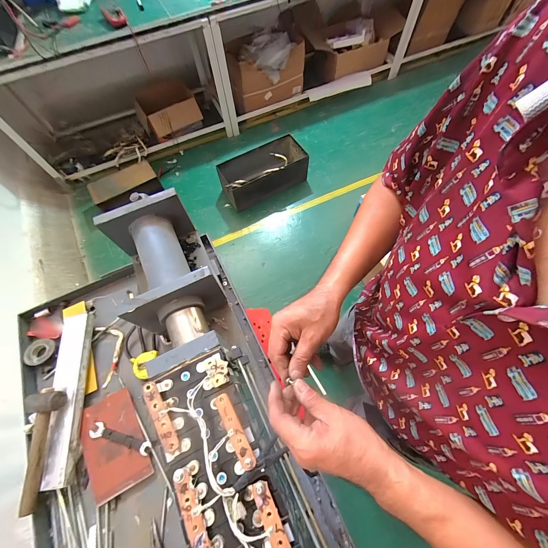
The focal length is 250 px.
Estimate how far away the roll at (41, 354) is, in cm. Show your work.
Edges: (26, 365), (51, 339)
Physical size parallel to the image plane ≈ 10.3 cm
Size in the image = √((51 - 26)² + (365 - 339)²) = 36 px
Distance = focal length · physical size / size in the image = 250 · 10.3 / 36 = 71.5 cm
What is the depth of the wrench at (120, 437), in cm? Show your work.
Edges: (89, 429), (151, 449)
Physical size parallel to the image plane ≈ 15.9 cm
Size in the image = √((151 - 89)² + (449 - 429)²) = 65 px
Distance = focal length · physical size / size in the image = 250 · 15.9 / 65 = 61.2 cm
